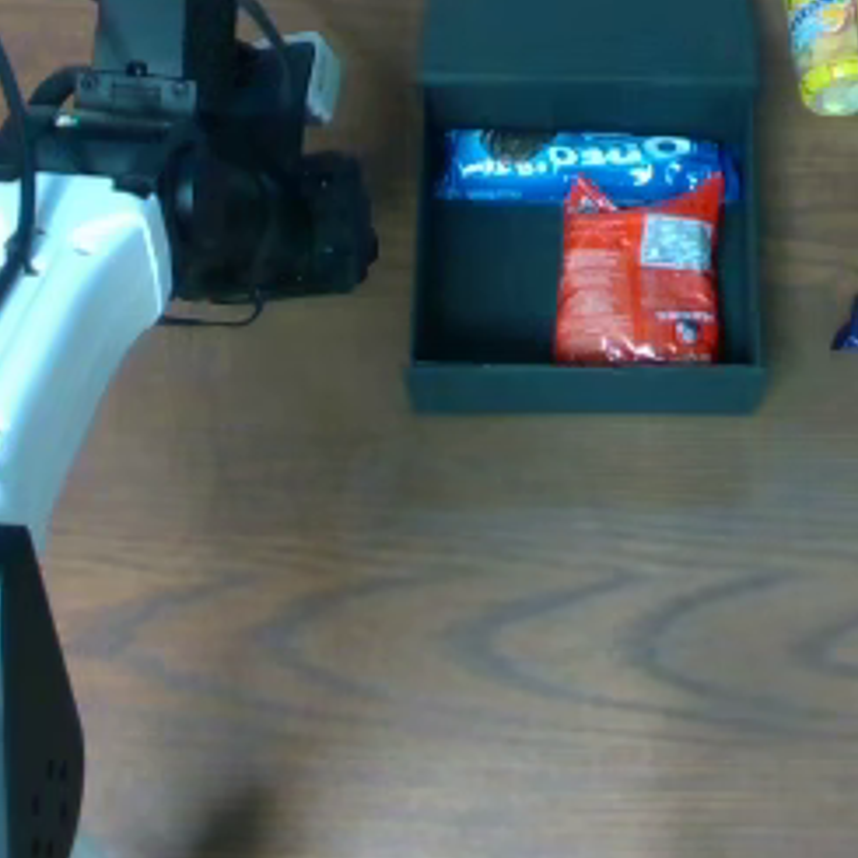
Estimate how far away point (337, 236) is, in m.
0.768
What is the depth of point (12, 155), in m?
0.596
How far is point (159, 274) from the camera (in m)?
0.600
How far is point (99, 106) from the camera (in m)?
0.666
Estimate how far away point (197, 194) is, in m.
0.627
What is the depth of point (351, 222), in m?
0.765
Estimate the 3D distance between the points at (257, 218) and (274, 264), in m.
0.034
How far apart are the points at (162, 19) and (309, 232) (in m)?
0.139
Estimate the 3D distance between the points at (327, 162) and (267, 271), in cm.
6.0
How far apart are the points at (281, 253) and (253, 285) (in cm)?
3.6
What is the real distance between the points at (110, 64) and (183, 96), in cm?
3.3
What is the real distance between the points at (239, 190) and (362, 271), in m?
0.077
